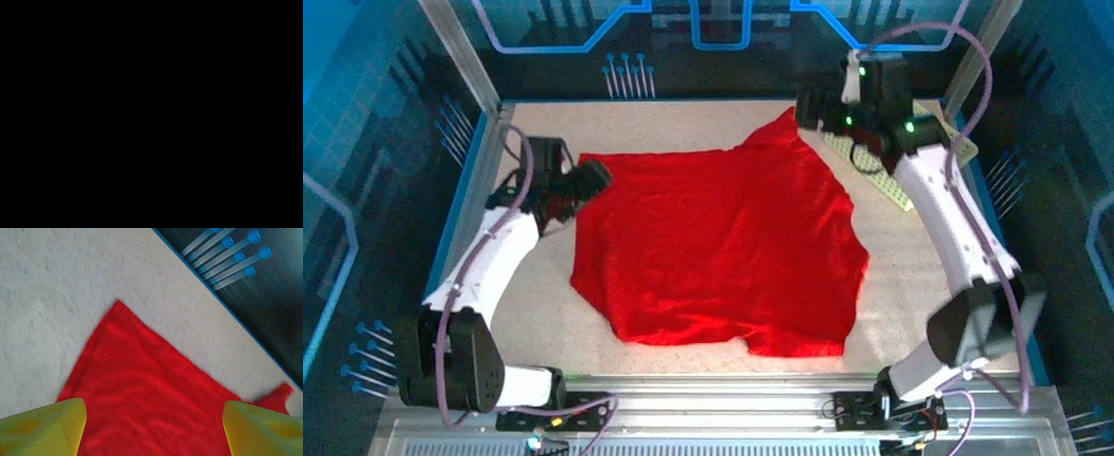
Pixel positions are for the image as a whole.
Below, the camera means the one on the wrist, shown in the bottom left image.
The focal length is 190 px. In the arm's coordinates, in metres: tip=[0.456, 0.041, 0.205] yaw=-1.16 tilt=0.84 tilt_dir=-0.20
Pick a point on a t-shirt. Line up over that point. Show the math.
T-shirt: at (142, 389)
Where the gripper would land: (79, 387)
Gap right in the image ≈ 0.098 m
Gap up in the image ≈ -0.006 m
Image right, in the arm's axes = (cos(yaw), sin(yaw)) = (cos(-1.16), sin(-1.16)) = (0.399, -0.917)
Image up, in the arm's axes = (-sin(yaw), cos(yaw)) = (0.917, 0.399)
Move = gap right × image right + gap up × image up = 0.098 × (0.399, -0.917) + (-0.006) × (0.917, 0.399) = (0.034, -0.092) m
Goal = tip + move = (0.456, 0.041) + (0.034, -0.092) = (0.490, -0.051) m
Length of the move = √(0.034² + (-0.092)²) = 0.098 m
Lined up before the move (within 0.02 m)? 0.098 ≥ 0.02, so no
